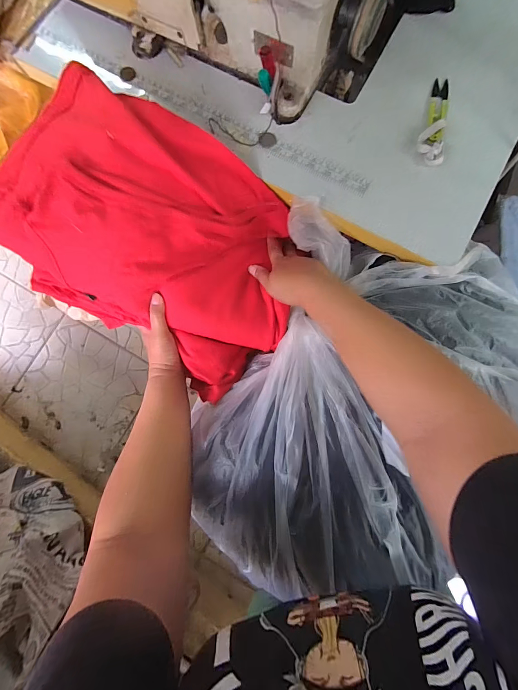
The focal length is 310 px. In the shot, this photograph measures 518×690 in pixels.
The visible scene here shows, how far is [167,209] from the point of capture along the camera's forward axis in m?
0.36

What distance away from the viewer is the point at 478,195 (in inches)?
15.06

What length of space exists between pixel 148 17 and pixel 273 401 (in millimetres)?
526

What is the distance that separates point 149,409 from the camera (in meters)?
0.40

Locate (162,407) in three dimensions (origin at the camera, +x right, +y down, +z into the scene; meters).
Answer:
(-0.121, 0.075, 0.400)

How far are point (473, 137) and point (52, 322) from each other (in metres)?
1.31

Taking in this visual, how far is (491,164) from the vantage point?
0.38 metres

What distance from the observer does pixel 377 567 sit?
34.7 centimetres

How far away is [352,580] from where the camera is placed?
0.35m

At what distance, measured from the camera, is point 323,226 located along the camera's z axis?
40.1 cm

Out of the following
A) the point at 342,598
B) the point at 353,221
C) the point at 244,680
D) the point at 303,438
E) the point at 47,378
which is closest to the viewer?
the point at 244,680

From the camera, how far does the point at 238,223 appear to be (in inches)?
16.46

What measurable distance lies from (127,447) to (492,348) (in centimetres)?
44.6

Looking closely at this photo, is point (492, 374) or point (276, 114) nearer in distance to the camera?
point (492, 374)

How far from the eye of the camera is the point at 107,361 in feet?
3.70

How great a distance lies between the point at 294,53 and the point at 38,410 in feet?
4.14

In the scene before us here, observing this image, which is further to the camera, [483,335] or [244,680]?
[483,335]

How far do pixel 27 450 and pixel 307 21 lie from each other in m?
1.27

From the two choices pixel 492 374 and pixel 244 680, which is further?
pixel 492 374

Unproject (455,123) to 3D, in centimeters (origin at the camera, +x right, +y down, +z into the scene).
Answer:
(26.8, -30.3, 38.8)

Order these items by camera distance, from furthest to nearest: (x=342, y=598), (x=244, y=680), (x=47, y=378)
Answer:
(x=47, y=378) > (x=342, y=598) > (x=244, y=680)

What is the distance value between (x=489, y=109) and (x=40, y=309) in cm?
137.7

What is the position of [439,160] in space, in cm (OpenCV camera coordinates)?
(23.7, -24.5, 38.1)
